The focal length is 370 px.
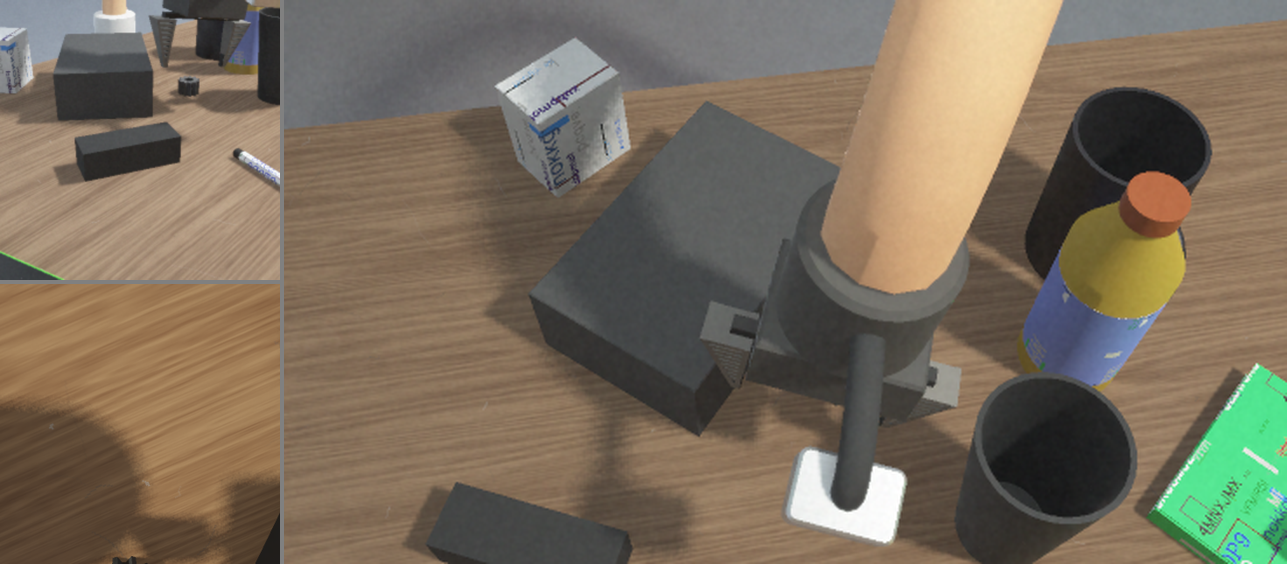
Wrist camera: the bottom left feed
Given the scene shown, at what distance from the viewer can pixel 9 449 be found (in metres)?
0.140

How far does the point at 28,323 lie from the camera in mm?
127

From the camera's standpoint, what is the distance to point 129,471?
148 millimetres

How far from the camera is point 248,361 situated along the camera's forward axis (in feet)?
0.454

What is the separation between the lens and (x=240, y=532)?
0.535ft

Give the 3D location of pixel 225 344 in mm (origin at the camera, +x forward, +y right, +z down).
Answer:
(135, 32, -30)

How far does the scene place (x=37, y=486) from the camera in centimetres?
14.7

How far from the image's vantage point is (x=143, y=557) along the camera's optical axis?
0.532 ft

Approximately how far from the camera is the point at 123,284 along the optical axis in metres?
0.125

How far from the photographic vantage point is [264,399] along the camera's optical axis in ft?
0.473
